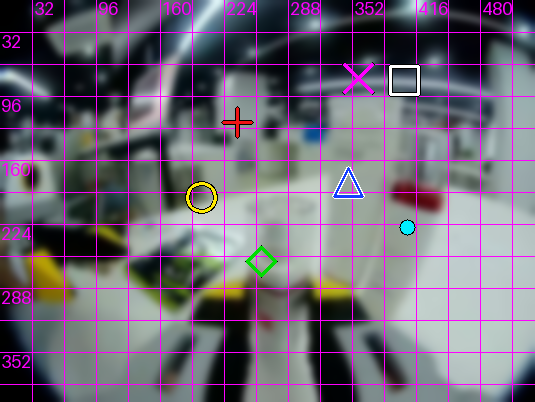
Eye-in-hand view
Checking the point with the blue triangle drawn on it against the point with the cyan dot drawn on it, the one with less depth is the point with the cyan dot drawn on it.
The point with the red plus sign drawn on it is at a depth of 165.4 inches.
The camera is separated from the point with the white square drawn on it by 110.7 inches.
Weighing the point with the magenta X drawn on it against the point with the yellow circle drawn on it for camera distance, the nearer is the point with the yellow circle drawn on it.
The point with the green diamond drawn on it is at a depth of 3.4 inches.
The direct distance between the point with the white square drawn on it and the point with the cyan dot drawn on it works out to 189.3 inches.
